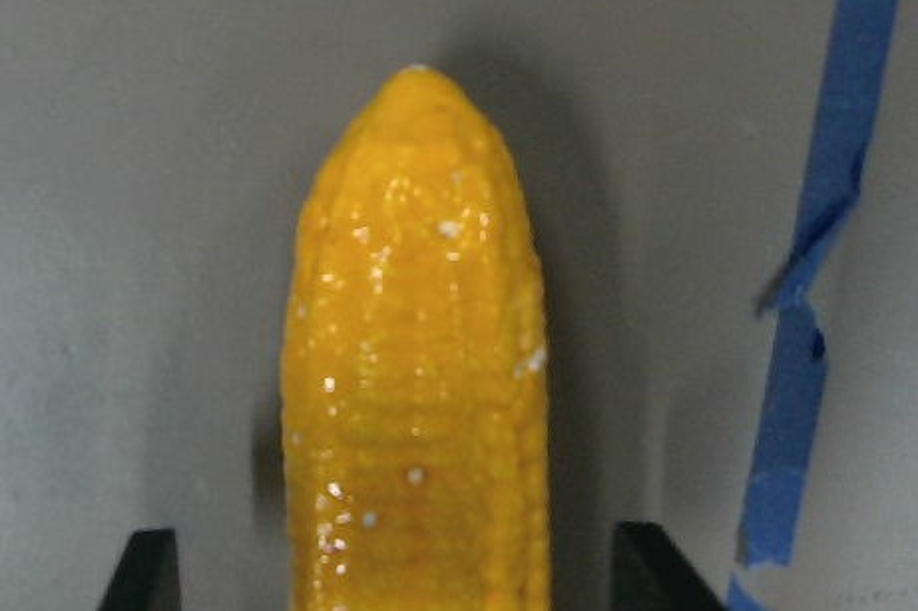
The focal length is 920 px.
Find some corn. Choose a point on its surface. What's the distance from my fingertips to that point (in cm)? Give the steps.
Where the fingertips would meet: pixel (393, 572), depth ≈ 16.0 cm
Corn: pixel (413, 347), depth ≈ 12.3 cm
Ahead = object depth - fingertip depth = 12.3 - 16.0 = -3.7 cm
Right of the fingertips ≈ 0.0 cm
Down from the fingertips ≈ -4.4 cm
Straight-line distance = √(ahead² + right² + down²) = √((-3.7)² + 0.0² + (-4.4)²) = 5.7 cm
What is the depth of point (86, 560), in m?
0.167
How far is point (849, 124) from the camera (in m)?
0.151
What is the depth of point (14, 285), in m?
0.159
